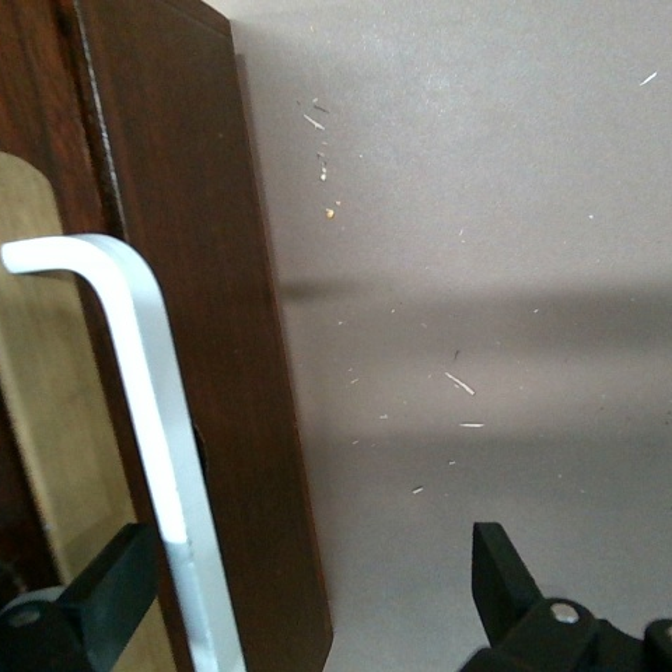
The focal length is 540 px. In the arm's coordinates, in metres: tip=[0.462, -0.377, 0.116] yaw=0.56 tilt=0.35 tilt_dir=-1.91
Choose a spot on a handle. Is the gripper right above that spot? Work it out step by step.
Handle: pixel (157, 378)
Where the gripper would land: (385, 396)
Gap right in the picture: about -0.025 m
Gap up in the picture: about 0.063 m
Picture right, in the arm's axes = (cos(yaw), sin(yaw)) = (cos(0.56), sin(0.56)) = (0.847, 0.531)
Picture up, in the arm's axes = (-sin(yaw), cos(yaw)) = (-0.531, 0.847)
Move = gap right * picture right + gap up * picture up = -0.025 * (0.847, 0.531) + 0.063 * (-0.531, 0.847) = (-0.055, 0.040) m
Goal = tip + move = (0.462, -0.377) + (-0.055, 0.040) = (0.407, -0.337) m
Distance to move = sqrt((-0.055)^2 + 0.040^2) = 0.068 m
Lined up (within 0.02 m)? 0.068 >= 0.02, so no
